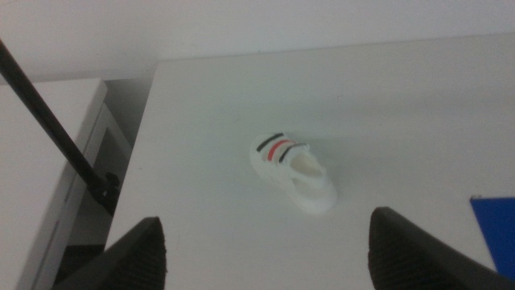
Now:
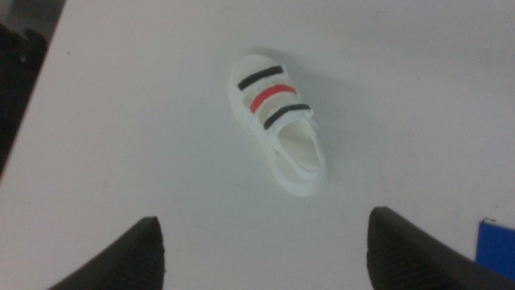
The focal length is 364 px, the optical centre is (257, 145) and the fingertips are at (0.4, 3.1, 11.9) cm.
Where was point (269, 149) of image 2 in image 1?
[288, 180]
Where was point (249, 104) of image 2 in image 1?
[266, 157]
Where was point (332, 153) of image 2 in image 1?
[337, 182]
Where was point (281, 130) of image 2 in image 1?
[291, 161]
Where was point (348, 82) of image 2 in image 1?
[333, 138]
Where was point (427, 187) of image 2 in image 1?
[416, 187]
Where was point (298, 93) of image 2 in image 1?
[296, 142]
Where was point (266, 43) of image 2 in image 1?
[270, 130]
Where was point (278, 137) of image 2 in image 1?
[290, 166]
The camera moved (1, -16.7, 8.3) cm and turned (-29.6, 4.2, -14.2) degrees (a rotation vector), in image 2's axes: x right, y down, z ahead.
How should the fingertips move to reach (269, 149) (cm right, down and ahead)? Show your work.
In image 1: (288, 180)
Lens distortion: small
With the camera's turn undone = (288, 180) rotated by (29.6, -4.2, 14.2) degrees = (277, -12)
Disparity in y = -12 − 149 = -161 px
Pixels from centre = -12 − 145 = -157 px
Depth = (focal length × move down − pixels from centre × move ahead) / disparity = (364 × (-16.7) − (-157) × 8.3) / (-161) = (-6078.8 − (-1303.1)) / (-161) = -4775.7 / (-161) = 29.7 cm
Right of the camera = (x − centre x) × depth / focal length = (269 − 257) × 29.7 / 364 = 1.0 cm
Down from the camera = (y − centre y) × depth / focal length = (149 − 145) × 29.7 / 364 = 0.3 cm
From the fingertips = (right, down, depth) − fingertips = (1.0, 0.3, 29.7) − (0.4, 3.1, 11.9) = (0.6, -2.8, 17.8) cm
Between the fingers? no
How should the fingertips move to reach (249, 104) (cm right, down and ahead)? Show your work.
In image 1: (266, 157)
Lens distortion: small
With the camera's turn undone = (266, 157) rotated by (29.6, -4.2, 14.2) degrees = (261, -46)
Disparity in y = -46 − 104 = -150 px
Pixels from centre = -46 − 145 = -191 px
Depth = (focal length × move down − pixels from centre × move ahead) / disparity = (364 × (-16.7) − (-191) × 8.3) / (-150) = (-6078.8 − (-1585.3)) / (-150) = -4493.5 / (-150) = 30.0 cm
Right of the camera = (x − centre x) × depth / focal length = (249 − 257) × 30.0 / 364 = -0.7 cm
Down from the camera = (y − centre y) × depth / focal length = (104 − 145) × 30.0 / 364 = -3.4 cm
From the fingertips = (right, down, depth) − fingertips = (-0.7, -3.4, 30.0) − (0.4, 3.1, 11.9) = (-1.1, -6.5, 18.1) cm
Between the fingers? no
